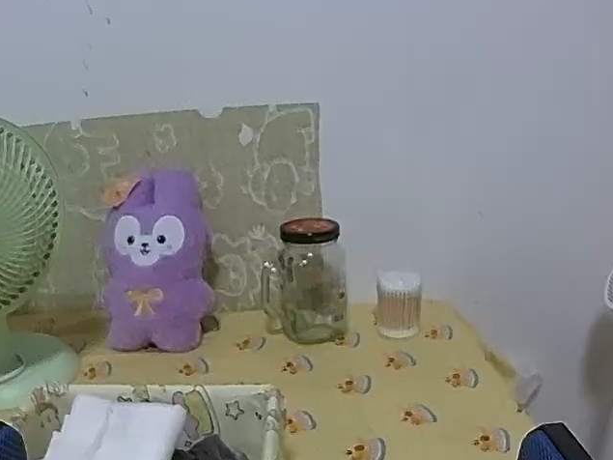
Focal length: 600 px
(1) With the white cloth at column 106, row 447 in the right hand and the purple plush rabbit in the left, each pinched across its width, which hand has the smaller gap between its fingers, left arm or right arm?
Solution: right arm
(2) Which would need the larger protective sleeve, the white cloth at column 106, row 447 or the purple plush rabbit?
Solution: the purple plush rabbit
(3) Which side should I shove the purple plush rabbit from, left or right, so it slides out of the frame across the closer side edge?
Solution: right
